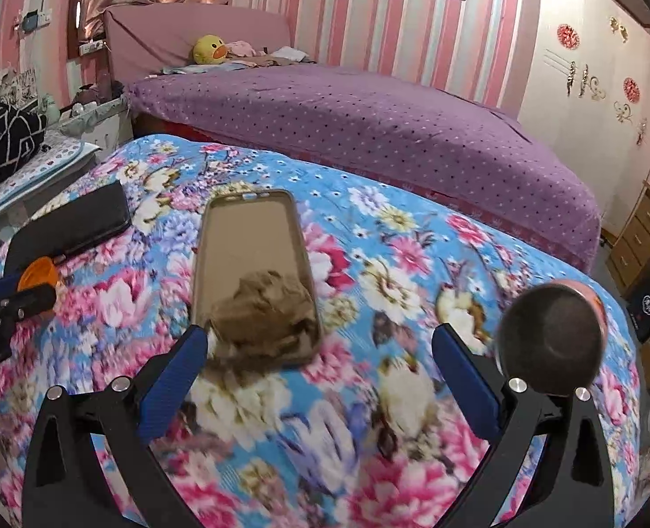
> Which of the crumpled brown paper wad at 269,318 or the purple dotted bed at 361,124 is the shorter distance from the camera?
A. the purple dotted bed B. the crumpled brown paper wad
B
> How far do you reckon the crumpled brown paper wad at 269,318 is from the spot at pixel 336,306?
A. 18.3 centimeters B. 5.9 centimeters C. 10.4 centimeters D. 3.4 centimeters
B
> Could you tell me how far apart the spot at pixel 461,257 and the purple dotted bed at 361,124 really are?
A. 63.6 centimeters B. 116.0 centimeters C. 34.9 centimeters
A
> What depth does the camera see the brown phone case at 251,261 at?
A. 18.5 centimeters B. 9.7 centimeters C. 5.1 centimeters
A
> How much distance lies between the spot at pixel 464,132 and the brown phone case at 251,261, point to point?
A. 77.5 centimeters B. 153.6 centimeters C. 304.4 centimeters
A
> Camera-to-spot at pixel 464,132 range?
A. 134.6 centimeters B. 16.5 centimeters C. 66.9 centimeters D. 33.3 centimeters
C
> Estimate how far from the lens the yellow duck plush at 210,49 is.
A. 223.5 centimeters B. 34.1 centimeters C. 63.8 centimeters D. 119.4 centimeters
D
